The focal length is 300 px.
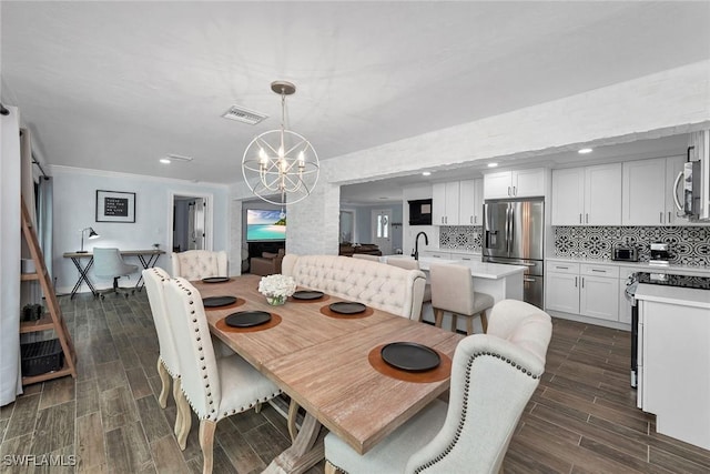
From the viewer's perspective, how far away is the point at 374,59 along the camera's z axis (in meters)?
1.75

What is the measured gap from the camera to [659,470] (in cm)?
163

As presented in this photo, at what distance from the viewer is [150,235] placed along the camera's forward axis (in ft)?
20.3

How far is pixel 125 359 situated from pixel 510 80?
13.2 ft

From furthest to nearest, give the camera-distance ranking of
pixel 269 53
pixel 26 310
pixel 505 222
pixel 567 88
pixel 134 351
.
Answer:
pixel 505 222, pixel 134 351, pixel 26 310, pixel 567 88, pixel 269 53

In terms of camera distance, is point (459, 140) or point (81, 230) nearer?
point (459, 140)

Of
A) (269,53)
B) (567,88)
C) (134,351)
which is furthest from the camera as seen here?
(134,351)

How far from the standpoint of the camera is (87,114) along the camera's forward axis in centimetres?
269

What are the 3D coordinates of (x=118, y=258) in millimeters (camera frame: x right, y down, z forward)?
(-4073, 363, 5082)

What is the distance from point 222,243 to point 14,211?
497 cm

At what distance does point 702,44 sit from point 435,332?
6.94 ft

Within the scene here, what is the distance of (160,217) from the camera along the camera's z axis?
6277mm

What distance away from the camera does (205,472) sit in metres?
1.49

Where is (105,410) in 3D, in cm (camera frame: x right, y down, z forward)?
(-175, 121, 207)

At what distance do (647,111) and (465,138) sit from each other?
1227 millimetres

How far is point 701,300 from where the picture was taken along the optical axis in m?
1.82

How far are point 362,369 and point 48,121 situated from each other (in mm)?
3812

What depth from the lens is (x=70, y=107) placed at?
251cm

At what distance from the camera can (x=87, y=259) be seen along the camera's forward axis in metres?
5.55

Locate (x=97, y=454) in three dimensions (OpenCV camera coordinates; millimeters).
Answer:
(-1464, 1235, 1678)

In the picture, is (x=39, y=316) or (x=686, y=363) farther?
(x=39, y=316)

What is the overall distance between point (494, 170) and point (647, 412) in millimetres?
3618
